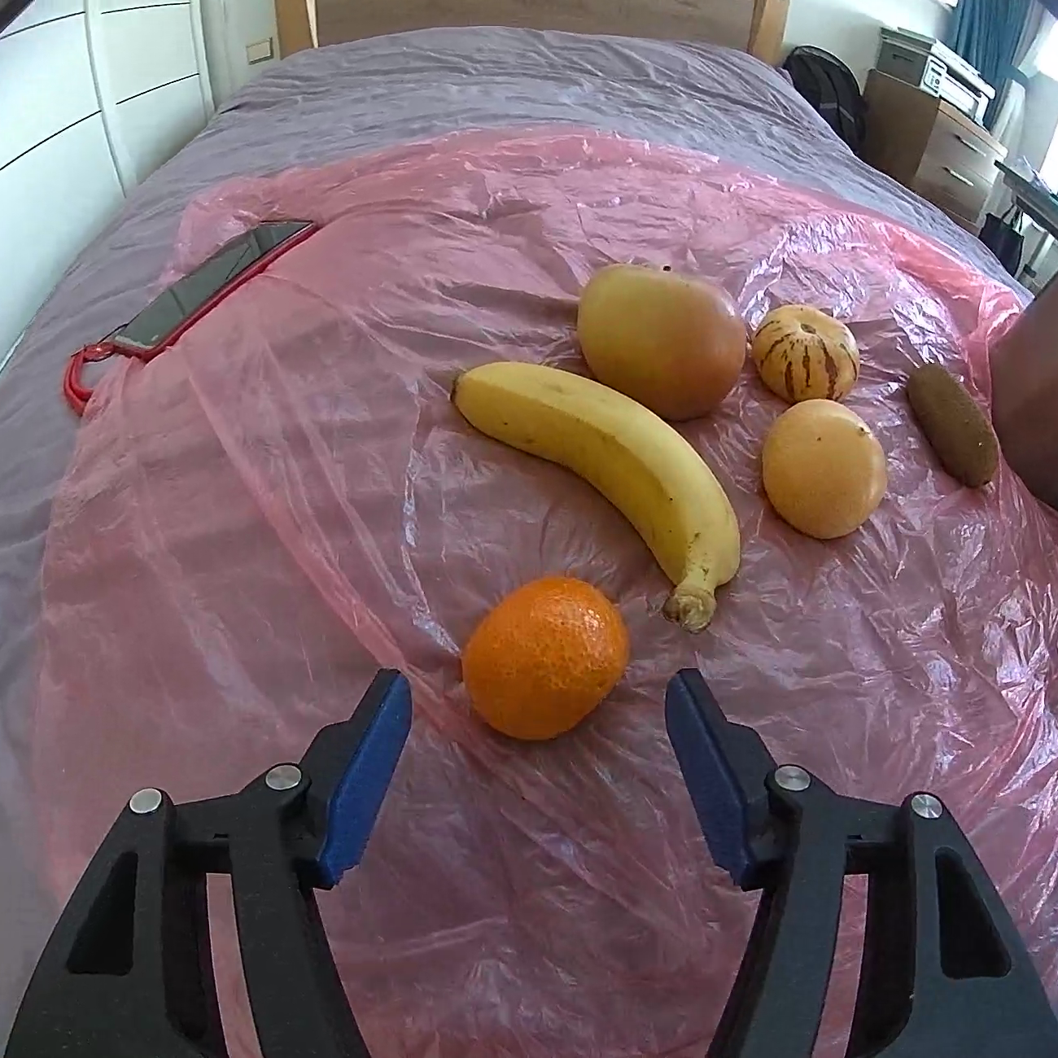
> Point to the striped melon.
(803, 355)
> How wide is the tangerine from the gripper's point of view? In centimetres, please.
Approximately 4.5 cm
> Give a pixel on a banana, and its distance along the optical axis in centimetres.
(612, 456), 16.0 cm
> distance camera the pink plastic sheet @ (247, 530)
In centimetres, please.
Approximately 14.5 cm
